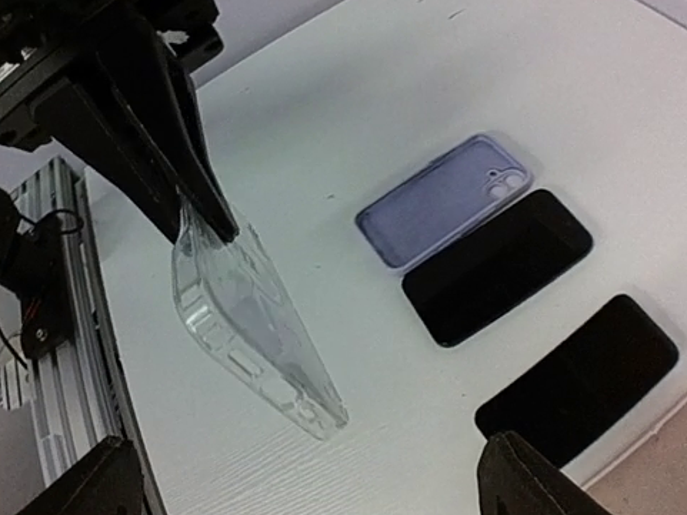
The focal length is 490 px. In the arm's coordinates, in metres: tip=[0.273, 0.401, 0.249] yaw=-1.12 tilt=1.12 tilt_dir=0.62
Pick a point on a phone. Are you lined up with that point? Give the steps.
Phone: at (497, 266)
Where the gripper would land if lowered vertically: (438, 500)
Offset right in the picture ≈ 0.067 m
Offset up in the picture ≈ 0.166 m
Picture right, in the arm's axes = (cos(yaw), sin(yaw)) = (cos(-1.12), sin(-1.12)) = (0.436, -0.900)
Picture up, in the arm's axes = (-sin(yaw), cos(yaw)) = (0.900, 0.436)
Move = offset right × picture right + offset up × picture up = 0.067 × (0.436, -0.900) + 0.166 × (0.900, 0.436) = (0.179, 0.012) m
Target = tip + move = (0.273, 0.401) + (0.179, 0.012) = (0.452, 0.413) m
Distance to move = √(0.179² + 0.012²) = 0.179 m
Lined up (within 0.02 m)? 0.179 ≥ 0.02, so no
